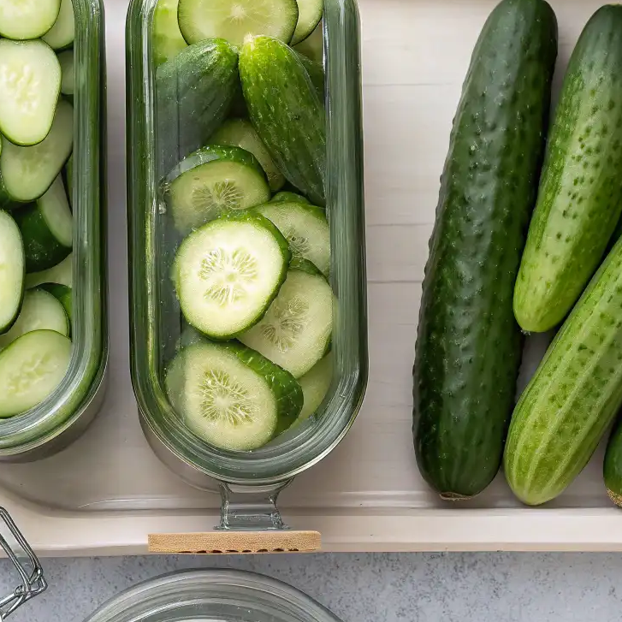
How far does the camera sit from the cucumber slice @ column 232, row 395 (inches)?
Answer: around 21.1in
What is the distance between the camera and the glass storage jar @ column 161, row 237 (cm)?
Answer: around 55.9cm
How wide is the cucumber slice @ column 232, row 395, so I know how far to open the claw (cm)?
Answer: around 5.1cm
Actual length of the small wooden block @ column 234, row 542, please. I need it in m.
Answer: around 0.063m
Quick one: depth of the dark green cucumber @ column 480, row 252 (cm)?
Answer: around 59.3cm
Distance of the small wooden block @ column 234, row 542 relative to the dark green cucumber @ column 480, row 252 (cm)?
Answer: around 15.6cm
